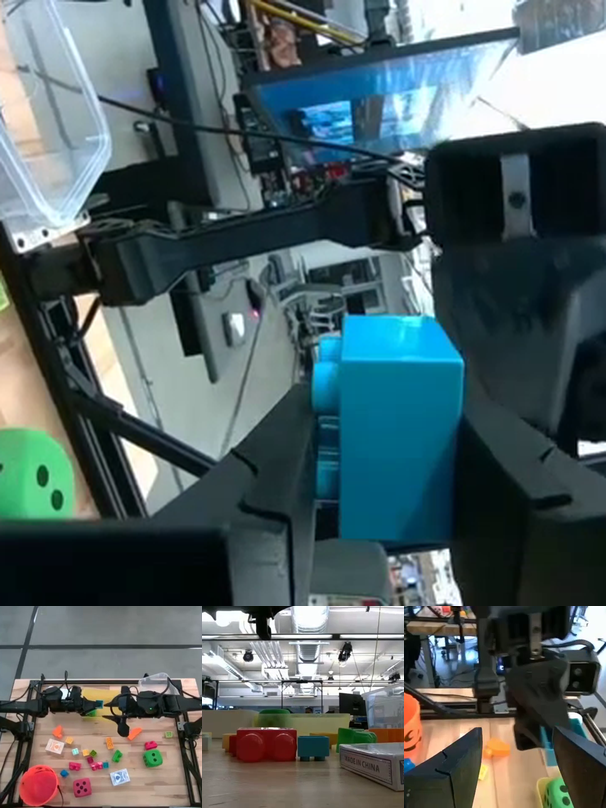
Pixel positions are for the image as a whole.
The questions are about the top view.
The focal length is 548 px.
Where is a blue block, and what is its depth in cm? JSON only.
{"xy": [397, 428], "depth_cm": 8.8}
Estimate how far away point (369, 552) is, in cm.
210.4
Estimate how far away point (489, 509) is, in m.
0.070
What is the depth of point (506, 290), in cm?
17.6
